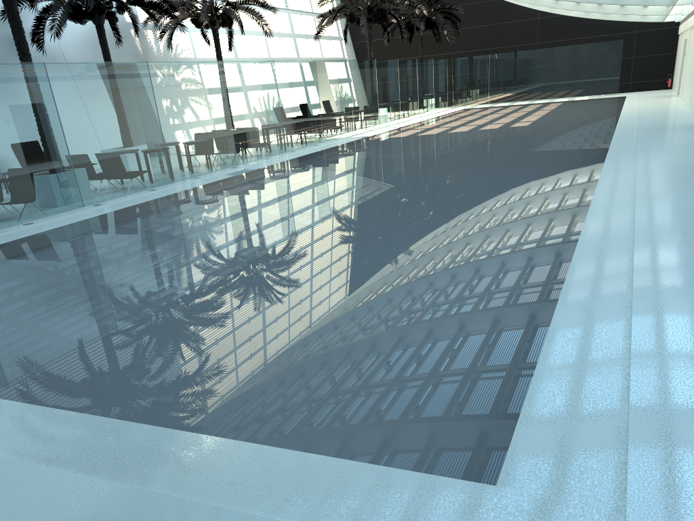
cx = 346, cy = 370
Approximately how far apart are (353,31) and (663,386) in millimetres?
40629

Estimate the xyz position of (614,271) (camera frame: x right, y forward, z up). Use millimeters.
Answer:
(2464, 5446, 910)

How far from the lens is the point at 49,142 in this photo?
443 inches

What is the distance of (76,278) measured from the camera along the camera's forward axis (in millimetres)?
7092

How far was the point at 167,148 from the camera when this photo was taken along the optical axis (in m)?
14.1

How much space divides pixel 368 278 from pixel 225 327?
5.47 feet

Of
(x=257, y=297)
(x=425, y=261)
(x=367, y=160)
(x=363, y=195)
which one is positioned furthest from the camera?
(x=367, y=160)

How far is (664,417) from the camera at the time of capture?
3.14 metres

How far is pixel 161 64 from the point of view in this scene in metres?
13.7

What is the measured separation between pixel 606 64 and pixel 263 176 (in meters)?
26.7

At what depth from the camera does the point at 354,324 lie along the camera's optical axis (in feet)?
16.1

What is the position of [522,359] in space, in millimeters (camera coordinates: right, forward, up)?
(1191, 4017, 73)

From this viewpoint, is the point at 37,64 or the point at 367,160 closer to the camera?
the point at 37,64

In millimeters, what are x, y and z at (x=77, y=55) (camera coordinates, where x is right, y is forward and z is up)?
(-8833, 19375, 10306)

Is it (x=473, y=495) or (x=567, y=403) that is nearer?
(x=473, y=495)

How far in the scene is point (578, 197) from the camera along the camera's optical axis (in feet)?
28.5

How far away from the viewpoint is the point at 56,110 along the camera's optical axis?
446 inches

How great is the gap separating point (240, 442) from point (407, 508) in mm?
1132

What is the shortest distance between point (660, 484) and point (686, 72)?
90.8ft

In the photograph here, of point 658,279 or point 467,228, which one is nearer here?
point 658,279

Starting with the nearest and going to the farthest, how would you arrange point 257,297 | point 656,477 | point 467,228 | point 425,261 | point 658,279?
point 656,477 → point 658,279 → point 257,297 → point 425,261 → point 467,228

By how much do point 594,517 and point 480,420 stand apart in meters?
0.95

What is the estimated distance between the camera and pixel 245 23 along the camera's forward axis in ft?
91.6
